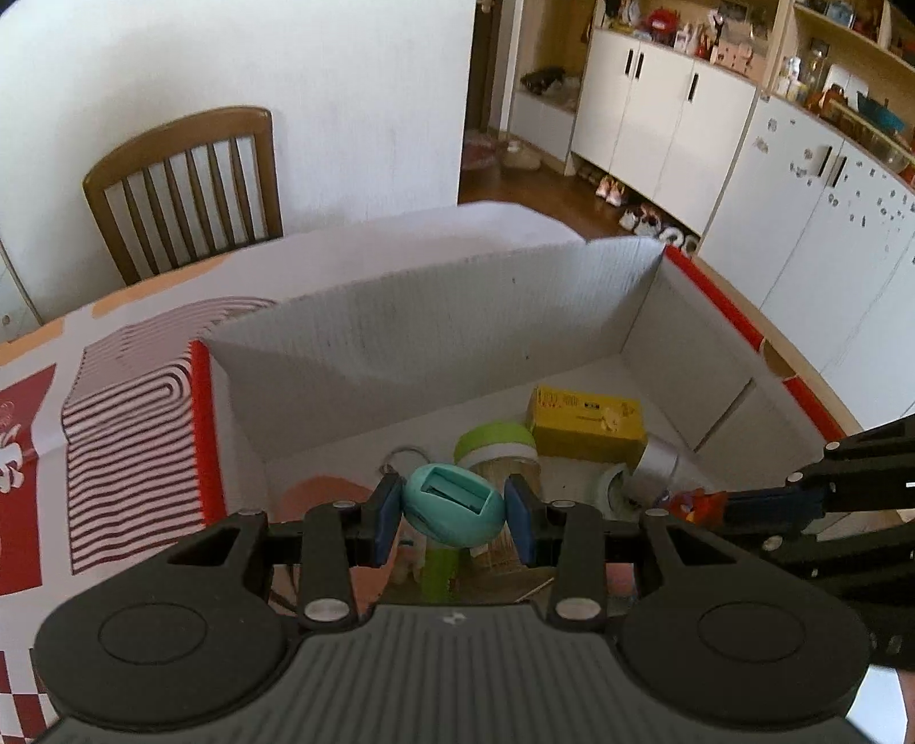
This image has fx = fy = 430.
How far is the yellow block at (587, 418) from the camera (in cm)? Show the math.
Physical span ≈ 4.0 cm
Edge pixels: (581, 459), (591, 395)
Apparent span = √((591 − 581)² + (459 − 395)²) = 65 px
Depth = focal length × physical span / apparent span = 430 × 4.0 / 65 = 26.5 cm
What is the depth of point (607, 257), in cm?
24.1
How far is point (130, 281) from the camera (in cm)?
79.7
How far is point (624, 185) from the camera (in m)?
2.041
